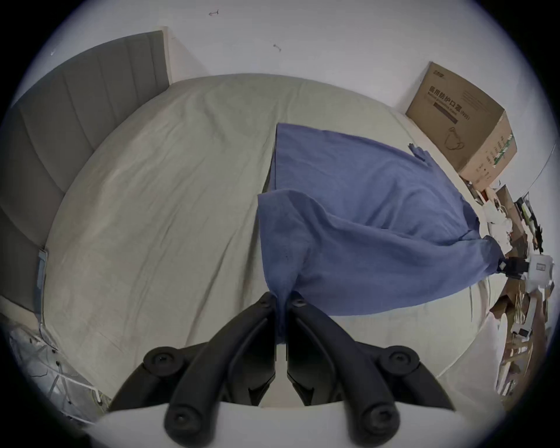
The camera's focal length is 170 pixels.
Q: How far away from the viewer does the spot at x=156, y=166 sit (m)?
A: 0.228
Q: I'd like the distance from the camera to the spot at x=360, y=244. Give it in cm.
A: 18.1
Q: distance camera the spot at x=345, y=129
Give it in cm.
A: 36.2
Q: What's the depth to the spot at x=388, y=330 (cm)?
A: 15.2
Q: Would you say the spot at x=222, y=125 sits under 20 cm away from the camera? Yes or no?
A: No
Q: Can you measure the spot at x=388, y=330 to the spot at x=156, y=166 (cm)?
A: 43.3
